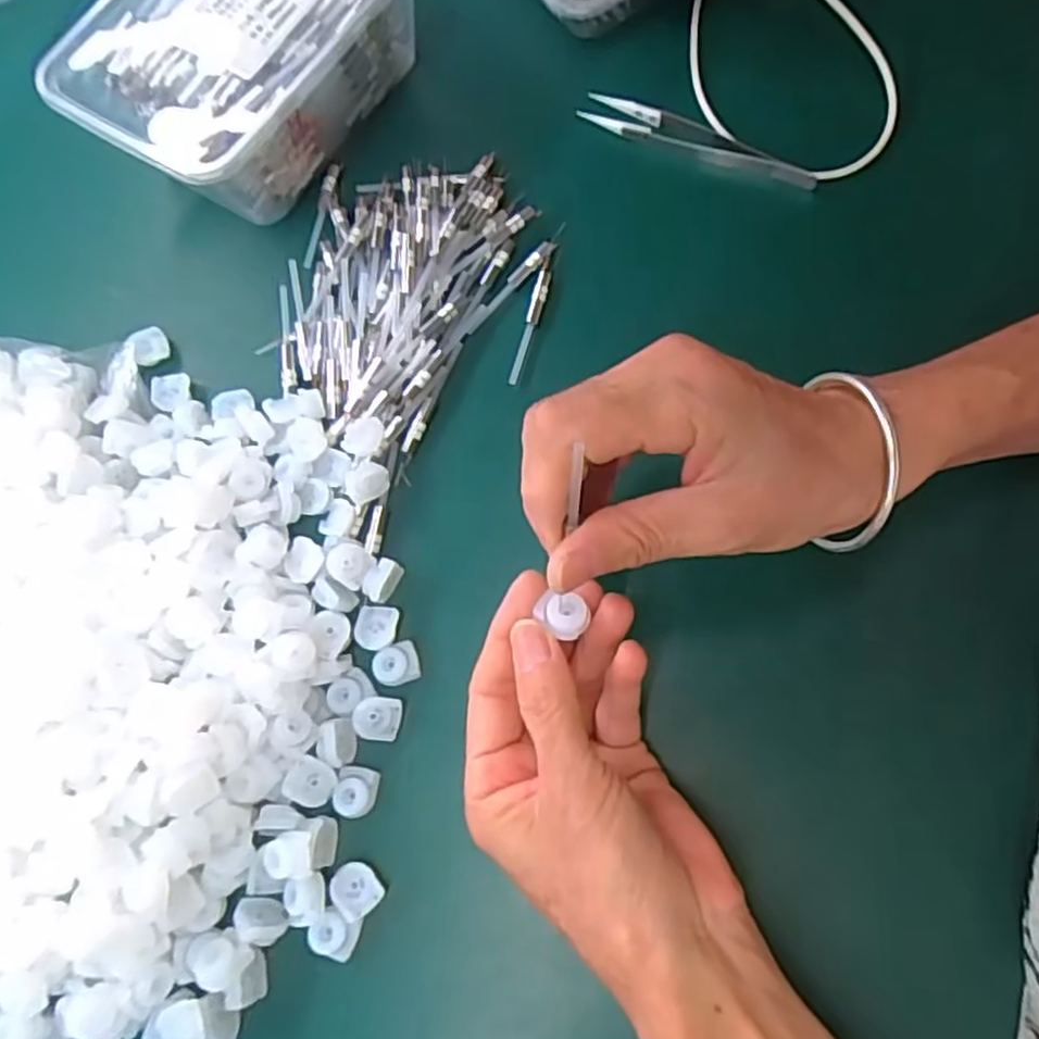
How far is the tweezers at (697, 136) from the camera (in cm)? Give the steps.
Opposite edges: (585, 107), (818, 183)
Actual size across the line of sight ~ 12.4 cm
Size in the image = sqrt((818 - 585)**2 + (183 - 107)**2) = 245 px
Focal length ~ 750 px
Distance = focal length * actual size / size in the image = 750 * 12.4 / 245 = 38.0 cm
